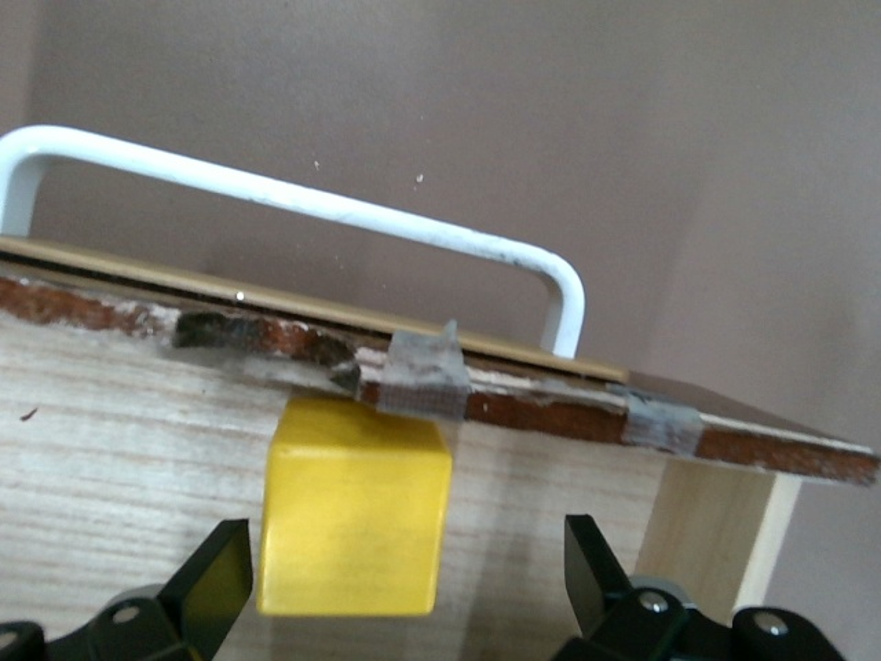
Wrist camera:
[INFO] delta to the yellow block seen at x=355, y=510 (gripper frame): left by 13 millimeters, then up by 15 millimeters, then back by 21 millimeters
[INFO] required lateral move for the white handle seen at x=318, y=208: left
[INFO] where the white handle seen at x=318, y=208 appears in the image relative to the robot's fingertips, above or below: above
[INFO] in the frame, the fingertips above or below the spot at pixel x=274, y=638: above
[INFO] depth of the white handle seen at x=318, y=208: 149 millimeters
